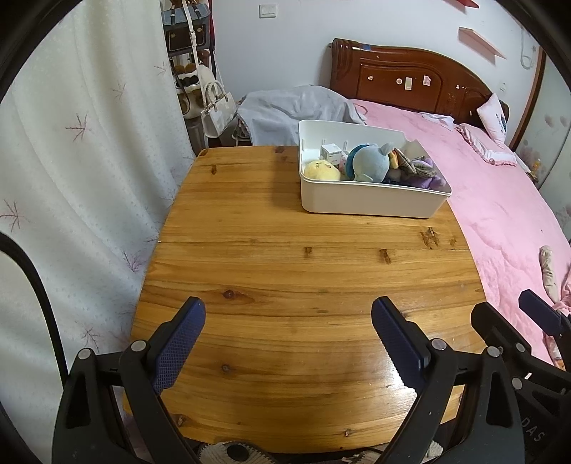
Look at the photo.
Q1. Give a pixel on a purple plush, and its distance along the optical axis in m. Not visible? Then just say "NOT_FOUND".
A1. 427,175, 0.351 m

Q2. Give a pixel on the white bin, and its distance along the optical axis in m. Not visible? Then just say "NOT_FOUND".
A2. 371,205, 0.384 m

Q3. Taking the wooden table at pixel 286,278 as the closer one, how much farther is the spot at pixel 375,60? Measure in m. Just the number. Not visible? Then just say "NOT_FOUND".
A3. 0.503

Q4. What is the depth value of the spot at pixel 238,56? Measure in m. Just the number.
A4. 0.879

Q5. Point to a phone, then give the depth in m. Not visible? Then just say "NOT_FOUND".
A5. NOT_FOUND

